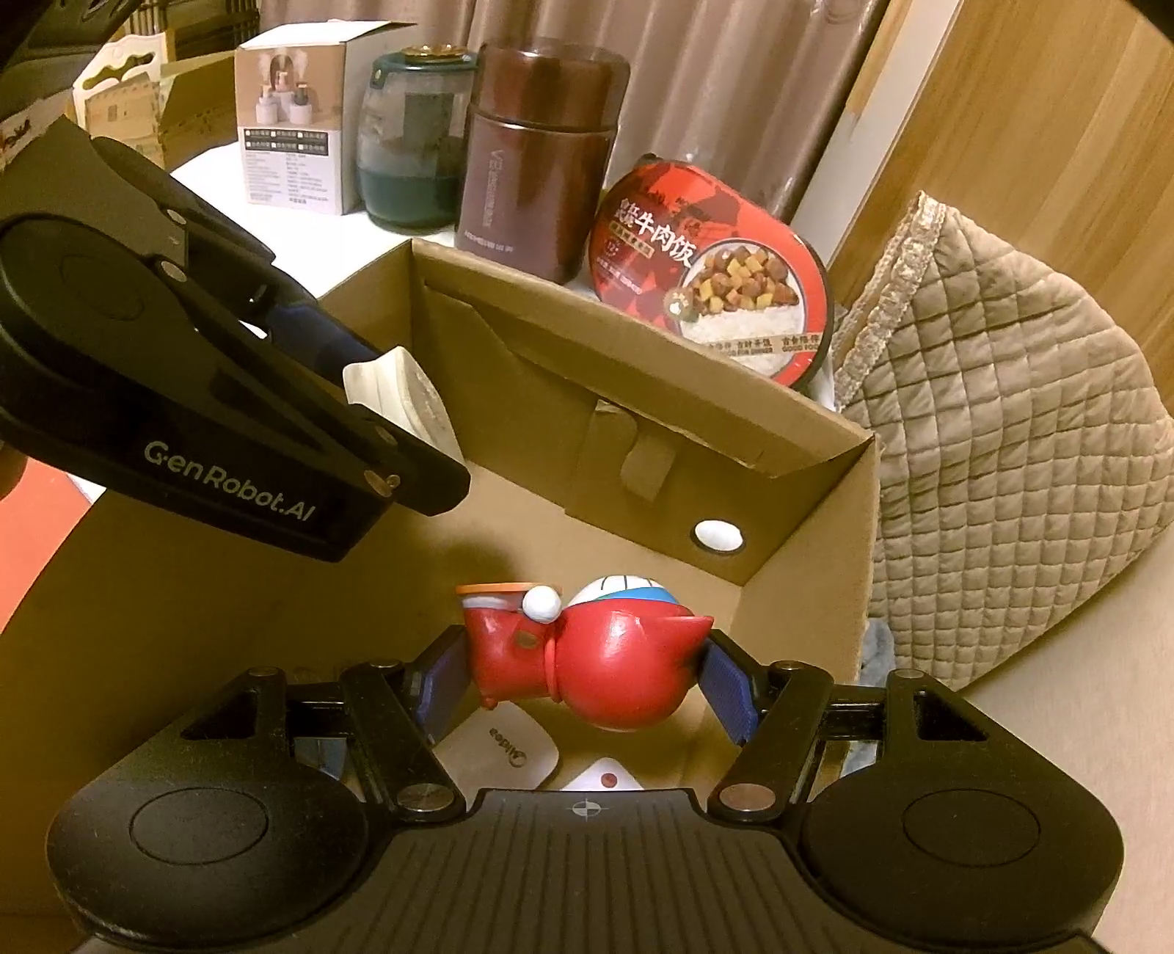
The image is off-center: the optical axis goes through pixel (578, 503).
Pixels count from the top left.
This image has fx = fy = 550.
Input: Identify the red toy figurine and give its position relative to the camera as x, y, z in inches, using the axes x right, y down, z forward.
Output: (0.3, 1.2, 4.7)
